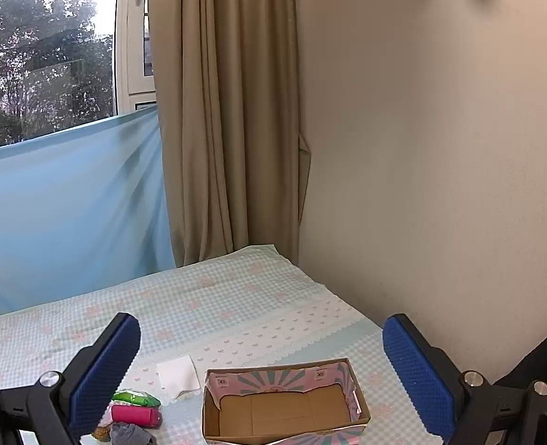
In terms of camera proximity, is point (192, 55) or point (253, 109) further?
point (253, 109)

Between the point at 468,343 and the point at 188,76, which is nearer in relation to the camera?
the point at 468,343

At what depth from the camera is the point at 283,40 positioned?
3.480ft

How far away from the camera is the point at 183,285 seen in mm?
952

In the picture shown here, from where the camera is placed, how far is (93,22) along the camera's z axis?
0.762m

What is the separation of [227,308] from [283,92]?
2.927 feet

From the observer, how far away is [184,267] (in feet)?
3.370

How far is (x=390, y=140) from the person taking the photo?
86.4 cm

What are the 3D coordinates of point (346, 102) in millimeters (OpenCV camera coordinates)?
(272, -443, 981)

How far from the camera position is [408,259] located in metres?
0.887

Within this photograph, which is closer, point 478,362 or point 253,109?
point 478,362

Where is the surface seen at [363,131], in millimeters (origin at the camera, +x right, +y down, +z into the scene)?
(320, -322, 951)

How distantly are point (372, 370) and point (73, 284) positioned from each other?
1185 mm

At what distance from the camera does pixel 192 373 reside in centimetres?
63.3

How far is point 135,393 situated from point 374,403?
550 millimetres

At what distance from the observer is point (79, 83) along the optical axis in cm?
83.0

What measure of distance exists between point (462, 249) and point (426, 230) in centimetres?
13.6

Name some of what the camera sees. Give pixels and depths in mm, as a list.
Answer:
- white folded cloth (178,374): 624 mm
- open cardboard box (283,411): 539 mm
- grey sock (131,436): 395 mm
- green packet (135,397): 495 mm
- wall (447,148): 692 mm
